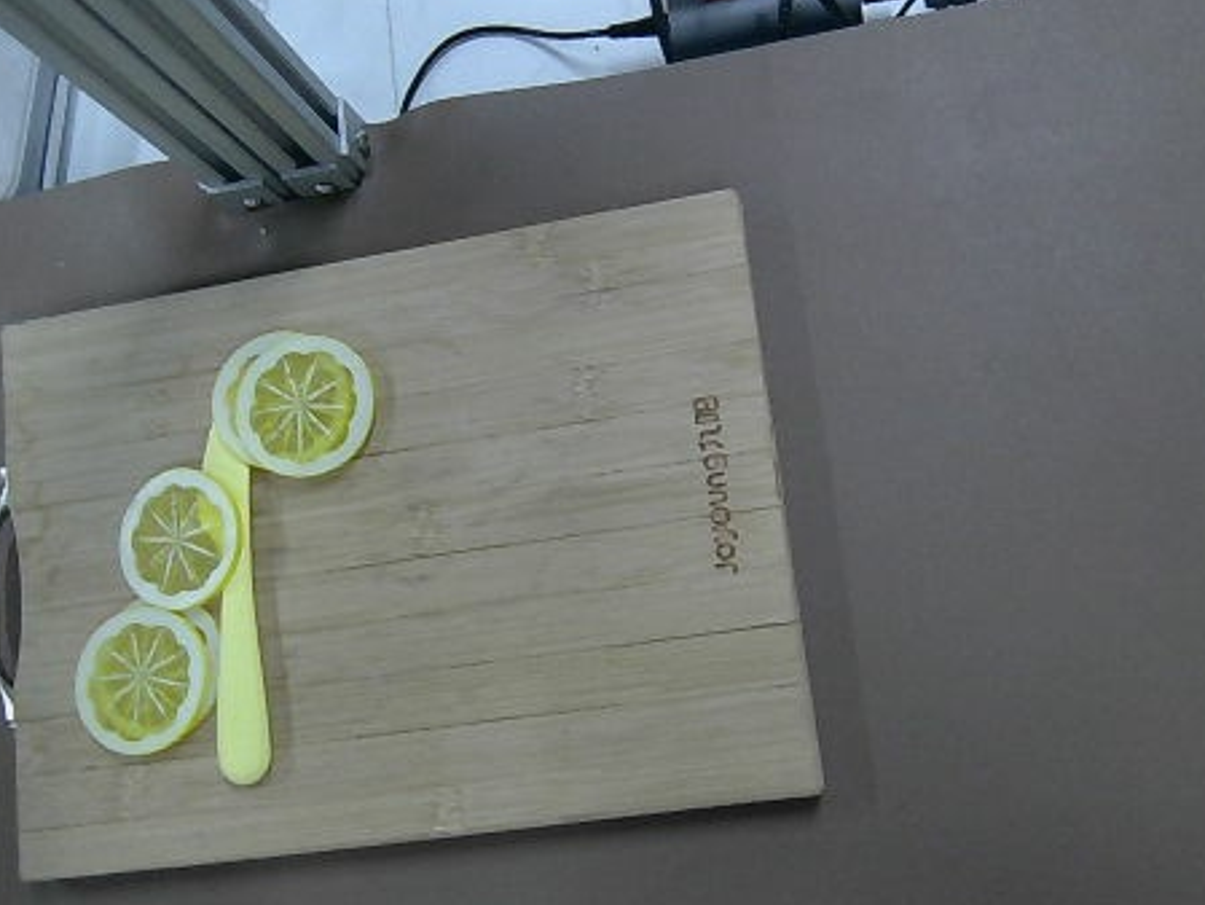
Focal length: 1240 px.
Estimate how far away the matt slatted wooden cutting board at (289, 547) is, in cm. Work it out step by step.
Actual size ~ 31.9 cm
Edge pixels: (26, 577), (776, 493)
Apparent size = sqrt((776 - 26)**2 + (577 - 493)**2) = 755 px
Depth = focal length * actual size / apparent size = 1240 * 31.9 / 755 = 52.4 cm
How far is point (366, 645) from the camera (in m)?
0.50
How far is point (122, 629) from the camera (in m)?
0.51
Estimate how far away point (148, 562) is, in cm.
51.1
